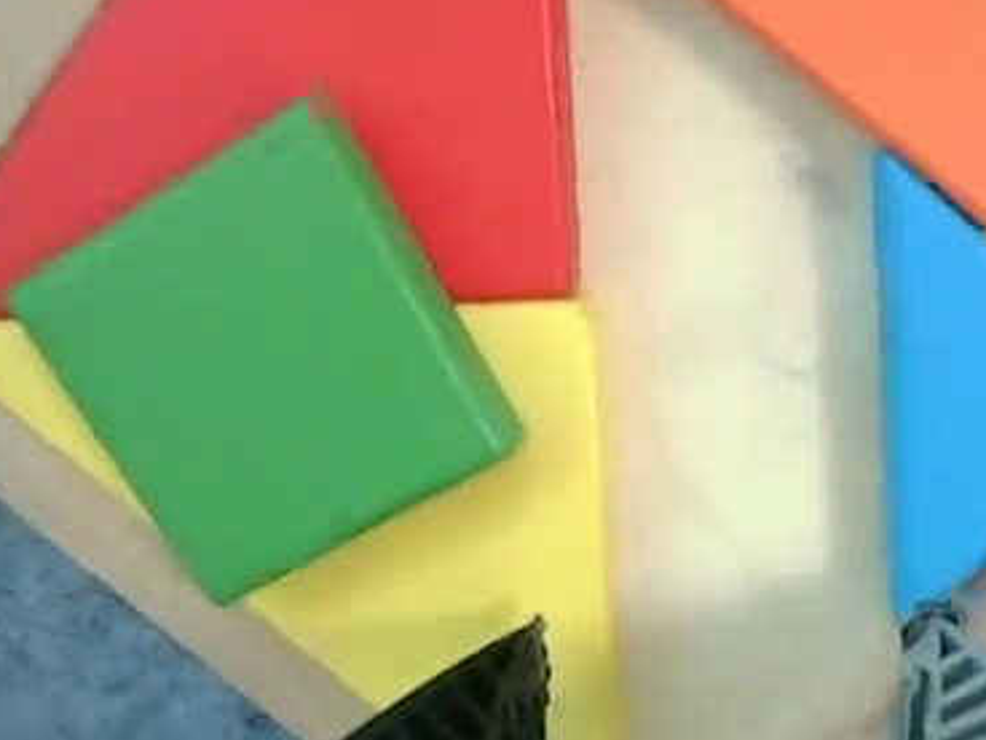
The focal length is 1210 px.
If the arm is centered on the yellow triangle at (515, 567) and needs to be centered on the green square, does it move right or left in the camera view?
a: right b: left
b: left

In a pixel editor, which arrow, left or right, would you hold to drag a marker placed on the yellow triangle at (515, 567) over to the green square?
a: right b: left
b: left

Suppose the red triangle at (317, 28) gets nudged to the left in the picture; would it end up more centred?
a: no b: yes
a: no

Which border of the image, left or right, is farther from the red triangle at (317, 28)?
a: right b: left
a: right

